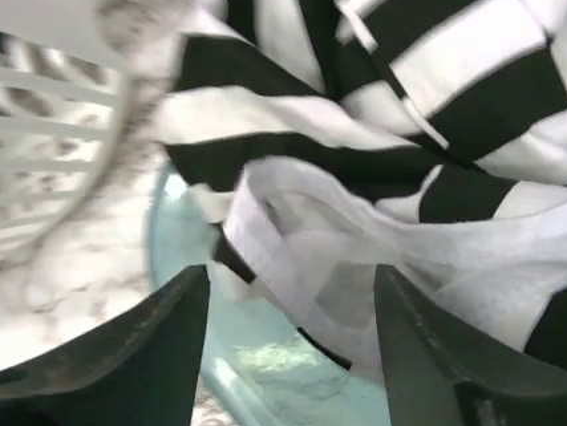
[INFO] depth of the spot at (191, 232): 0.245 metres
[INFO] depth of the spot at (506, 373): 0.071 metres
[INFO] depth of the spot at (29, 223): 0.310 metres
